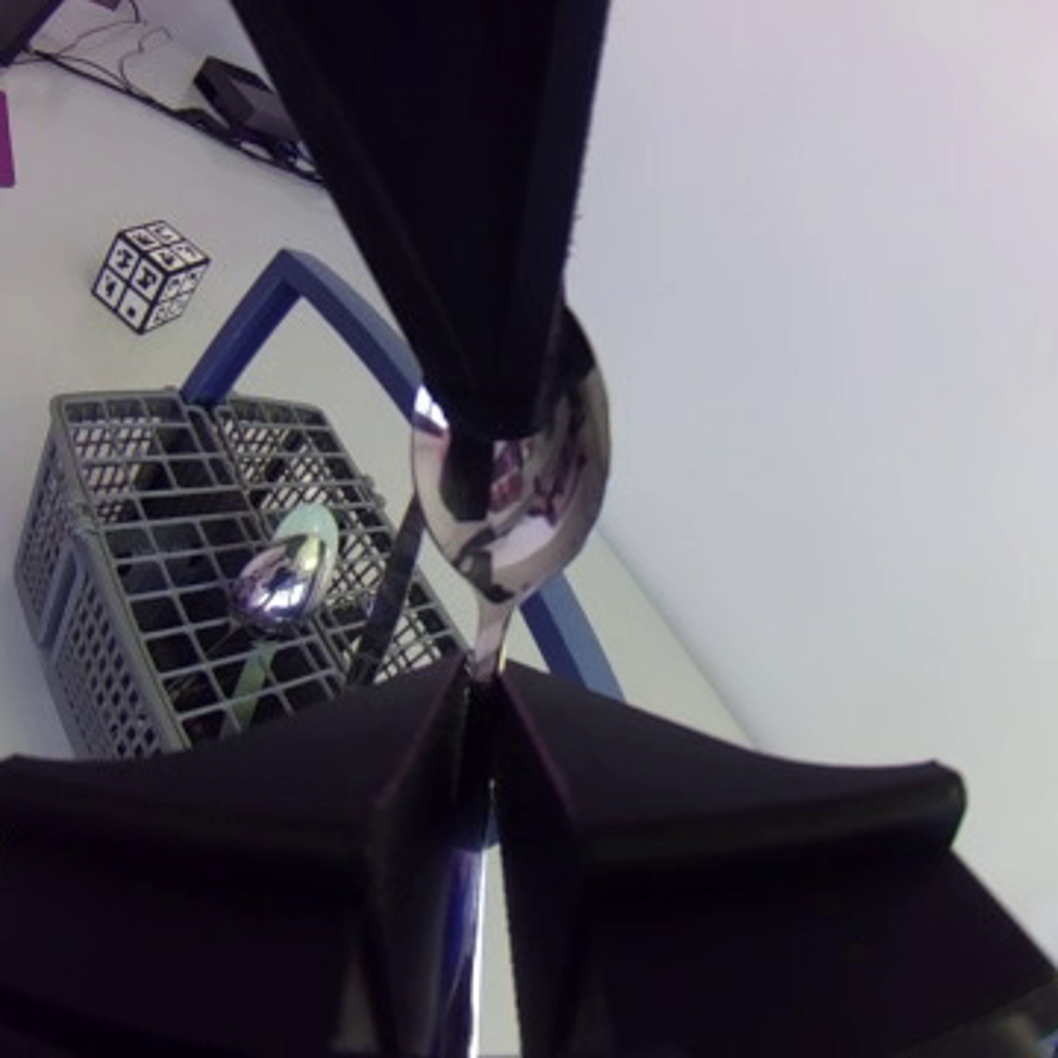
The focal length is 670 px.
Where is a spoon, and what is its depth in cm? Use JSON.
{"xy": [506, 495], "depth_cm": 8.4}
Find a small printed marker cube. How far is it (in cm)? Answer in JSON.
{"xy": [154, 265], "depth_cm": 42.9}
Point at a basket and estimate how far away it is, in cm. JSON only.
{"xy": [168, 483], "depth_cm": 24.3}
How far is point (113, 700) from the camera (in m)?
0.21
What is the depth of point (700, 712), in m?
0.65
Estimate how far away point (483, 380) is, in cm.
7.4
